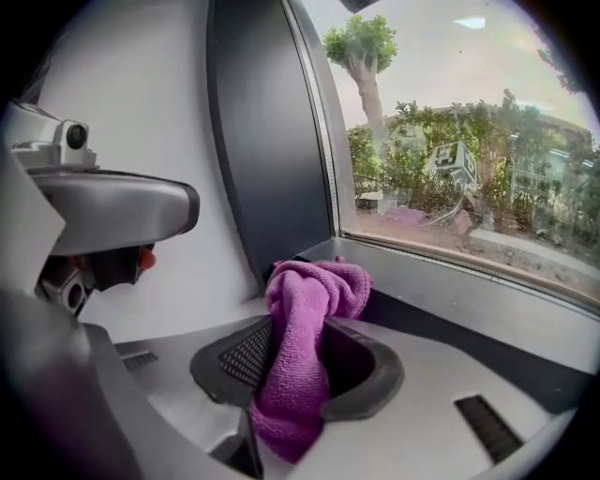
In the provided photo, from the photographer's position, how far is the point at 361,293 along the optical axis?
0.342ft

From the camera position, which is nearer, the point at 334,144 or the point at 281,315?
the point at 281,315

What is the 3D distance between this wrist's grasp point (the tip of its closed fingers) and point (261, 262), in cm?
5.7

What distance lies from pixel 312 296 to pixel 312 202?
108 mm

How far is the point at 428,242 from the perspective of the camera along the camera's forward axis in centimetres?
12.0

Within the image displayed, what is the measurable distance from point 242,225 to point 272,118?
109 mm

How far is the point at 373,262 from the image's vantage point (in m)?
0.123

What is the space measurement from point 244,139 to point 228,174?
0.035m

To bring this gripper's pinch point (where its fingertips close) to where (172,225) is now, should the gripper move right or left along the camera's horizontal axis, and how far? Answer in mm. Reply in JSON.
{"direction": "left", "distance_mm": 45}

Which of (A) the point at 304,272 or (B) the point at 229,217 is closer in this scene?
(A) the point at 304,272

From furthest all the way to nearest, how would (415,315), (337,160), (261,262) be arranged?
1. (337,160)
2. (261,262)
3. (415,315)

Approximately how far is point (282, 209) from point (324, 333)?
116mm

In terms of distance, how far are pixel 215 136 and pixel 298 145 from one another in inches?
3.42

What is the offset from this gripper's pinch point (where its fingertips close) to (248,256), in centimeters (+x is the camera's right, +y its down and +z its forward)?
(-4.7, -3.9, 4.0)

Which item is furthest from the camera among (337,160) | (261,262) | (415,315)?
(337,160)

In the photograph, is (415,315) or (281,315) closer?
(415,315)

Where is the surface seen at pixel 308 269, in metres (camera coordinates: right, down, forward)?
(0.008, 0.021, 0.111)

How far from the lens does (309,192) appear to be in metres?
0.157

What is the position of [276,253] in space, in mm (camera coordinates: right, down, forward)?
(-25, 11, 148)

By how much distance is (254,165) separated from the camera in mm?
114

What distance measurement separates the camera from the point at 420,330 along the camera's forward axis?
0.067 m

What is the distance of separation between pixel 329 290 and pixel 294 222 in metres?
0.082

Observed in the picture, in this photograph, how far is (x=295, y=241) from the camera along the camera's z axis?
15.9cm

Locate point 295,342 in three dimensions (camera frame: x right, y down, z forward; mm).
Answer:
(-2, 61, 77)

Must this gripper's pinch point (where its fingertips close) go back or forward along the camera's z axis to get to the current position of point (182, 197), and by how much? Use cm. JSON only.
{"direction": "back", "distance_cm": 5.9}

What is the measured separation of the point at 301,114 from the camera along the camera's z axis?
4.97 inches

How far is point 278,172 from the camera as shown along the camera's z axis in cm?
13.0
